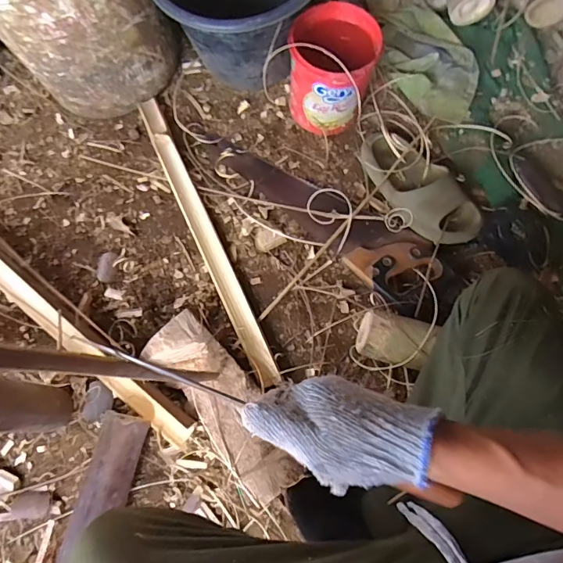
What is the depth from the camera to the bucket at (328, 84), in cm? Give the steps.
Edge pixels: (334, 1), (334, 134)
True size parallel to the image plane ≈ 22.6 cm
Size in the image = 134 − 1 = 133 px
Focal length ≈ 440 px
Depth = focal length × true size / size in the image = 440 × 22.6 / 133 = 74.8 cm
